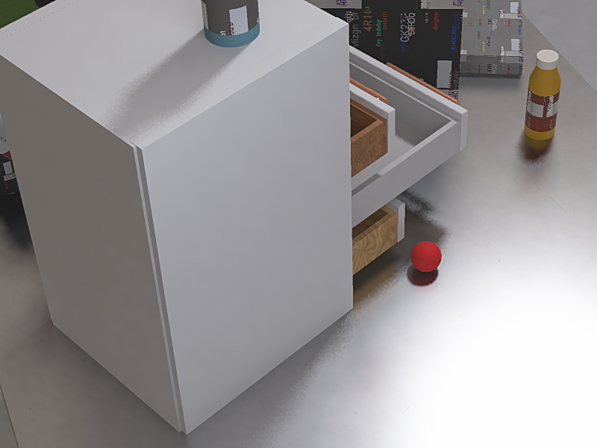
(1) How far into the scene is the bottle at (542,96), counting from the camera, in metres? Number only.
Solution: 1.84
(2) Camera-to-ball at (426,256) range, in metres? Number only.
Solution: 1.68
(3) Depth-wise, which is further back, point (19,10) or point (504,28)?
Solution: point (19,10)
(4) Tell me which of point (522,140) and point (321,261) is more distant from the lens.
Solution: point (522,140)
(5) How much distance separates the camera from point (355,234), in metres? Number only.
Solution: 1.73
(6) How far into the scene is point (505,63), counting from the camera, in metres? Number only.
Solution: 1.99
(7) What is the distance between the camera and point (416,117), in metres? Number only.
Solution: 1.74
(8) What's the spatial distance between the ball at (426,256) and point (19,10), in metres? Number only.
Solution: 1.08
